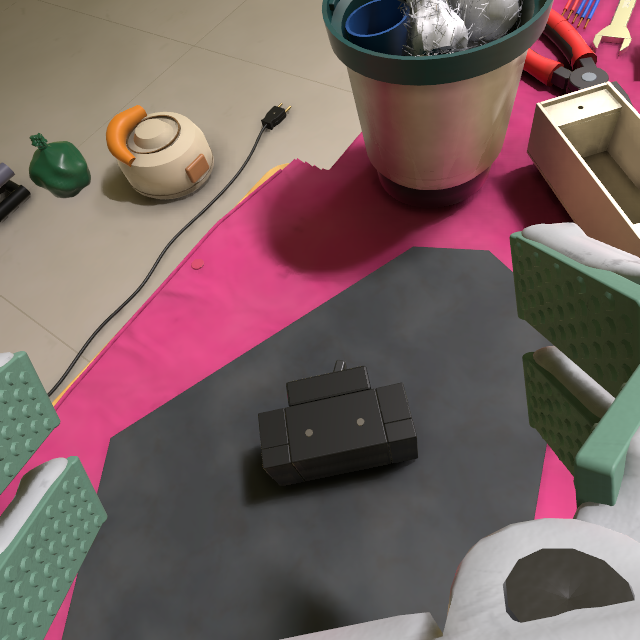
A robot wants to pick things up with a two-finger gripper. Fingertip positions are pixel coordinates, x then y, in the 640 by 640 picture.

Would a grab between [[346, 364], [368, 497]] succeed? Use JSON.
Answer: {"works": true}

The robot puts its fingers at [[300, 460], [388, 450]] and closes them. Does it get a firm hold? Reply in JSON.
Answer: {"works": false, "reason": "too_narrow"}

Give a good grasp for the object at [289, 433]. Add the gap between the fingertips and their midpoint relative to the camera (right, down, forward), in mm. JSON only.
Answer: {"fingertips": [[314, 362], [379, 510]], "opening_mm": 85, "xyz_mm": [12, 55, 265]}

